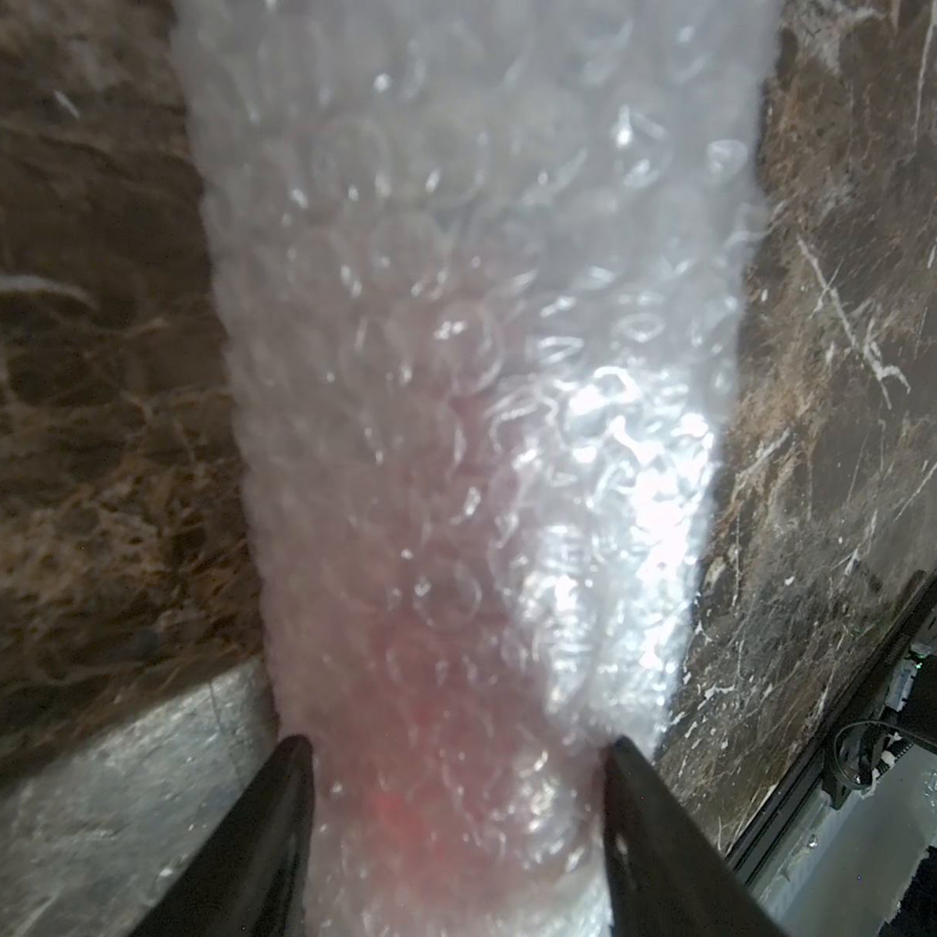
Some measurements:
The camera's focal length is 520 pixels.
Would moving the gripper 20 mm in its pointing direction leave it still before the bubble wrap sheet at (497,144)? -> no
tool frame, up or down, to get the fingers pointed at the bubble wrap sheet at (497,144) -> up
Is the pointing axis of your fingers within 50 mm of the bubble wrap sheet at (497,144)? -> no
